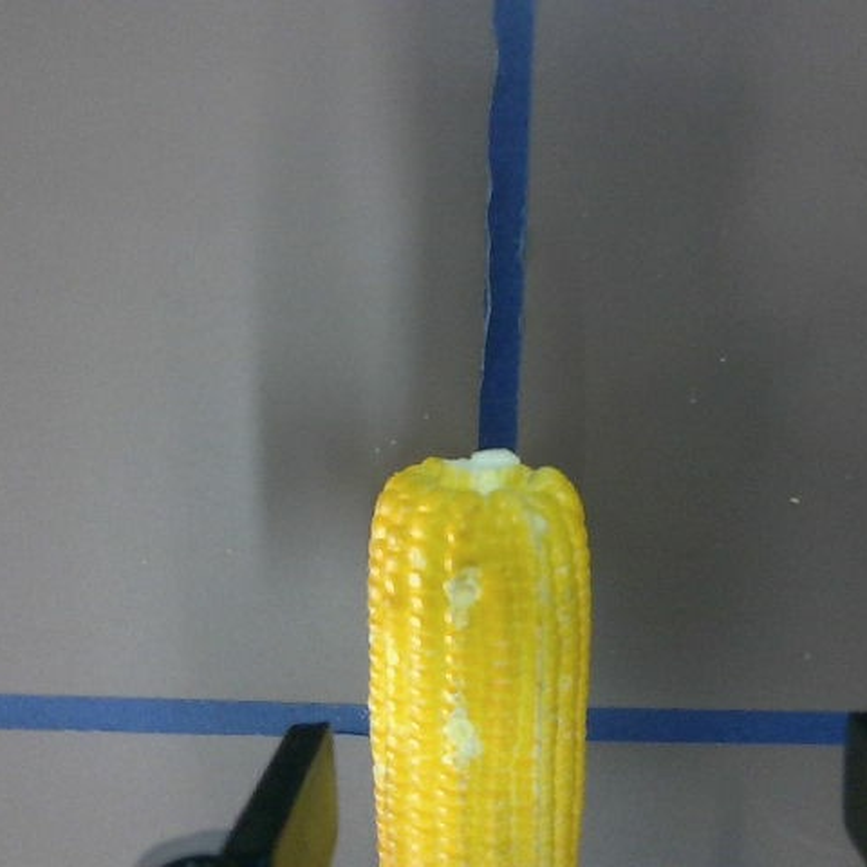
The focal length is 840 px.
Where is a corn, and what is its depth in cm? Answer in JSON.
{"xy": [479, 555], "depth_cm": 17.1}
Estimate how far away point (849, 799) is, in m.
0.144
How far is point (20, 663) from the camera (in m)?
0.223
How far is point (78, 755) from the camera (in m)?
0.227
